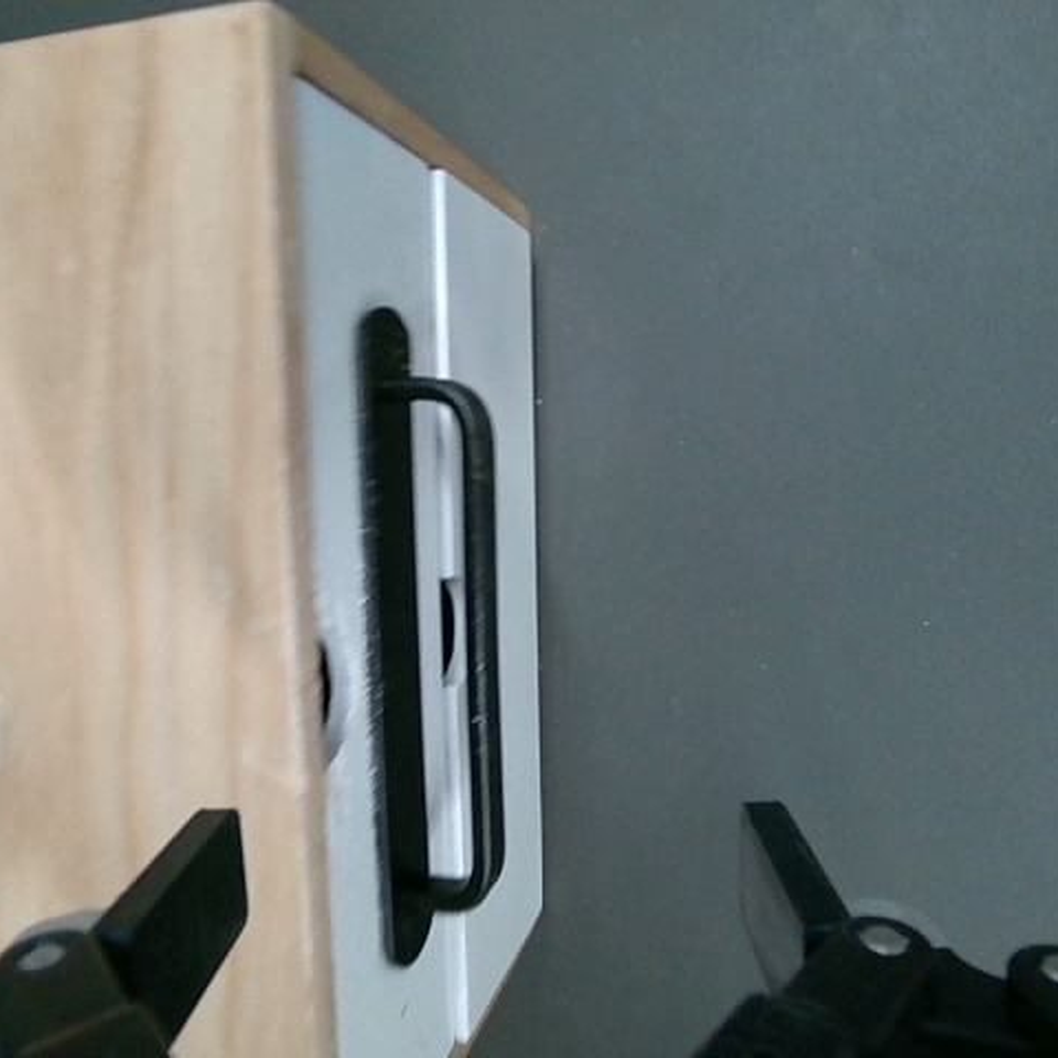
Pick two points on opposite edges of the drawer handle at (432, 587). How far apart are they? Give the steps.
True size: about 16.6 cm
Endpoints: (426, 378), (443, 911)
Apparent size = sqrt((443 - 426)^2 + (911 - 378)^2) = 533 px
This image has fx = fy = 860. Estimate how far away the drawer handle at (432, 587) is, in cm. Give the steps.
Depth = focal length * true size / apparent size = 860 * 16.6 / 533 = 26.8 cm
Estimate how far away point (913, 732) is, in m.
0.377
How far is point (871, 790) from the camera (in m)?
0.385
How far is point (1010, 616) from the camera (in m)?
0.361
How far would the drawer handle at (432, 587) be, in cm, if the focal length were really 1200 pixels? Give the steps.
Depth = focal length * true size / apparent size = 1200 * 16.6 / 533 = 37.4 cm
